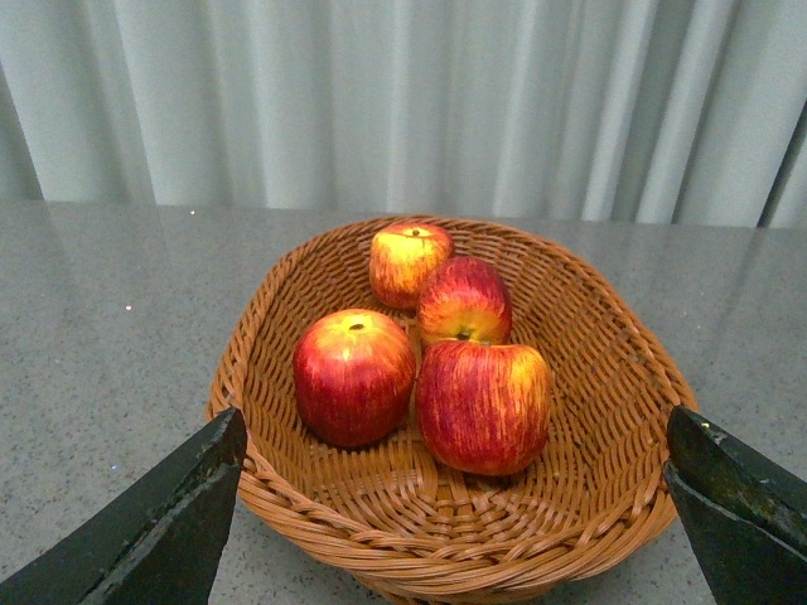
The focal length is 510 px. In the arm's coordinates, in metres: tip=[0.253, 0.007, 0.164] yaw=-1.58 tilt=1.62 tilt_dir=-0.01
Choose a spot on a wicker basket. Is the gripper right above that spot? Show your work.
Wicker basket: pixel (593, 416)
Spot straight below the gripper: below the image
Offset right in the image: about 0.106 m
Offset up in the image: about 0.149 m
Image right, in the arm's axes = (cos(yaw), sin(yaw)) = (cos(-1.58), sin(-1.58)) = (-0.009, -1.000)
Image up, in the arm's axes = (-sin(yaw), cos(yaw)) = (1.000, -0.009)
Move = offset right * image right + offset up * image up = 0.106 * (-0.009, -1.000) + 0.149 * (1.000, -0.009) = (0.148, -0.107) m
New position = tip + move = (0.253, 0.007) + (0.148, -0.107) = (0.401, -0.100) m
Distance to move = sqrt(0.148^2 + (-0.107)^2) = 0.183 m
Lined up (within 0.02 m)? 0.183 >= 0.02, so no
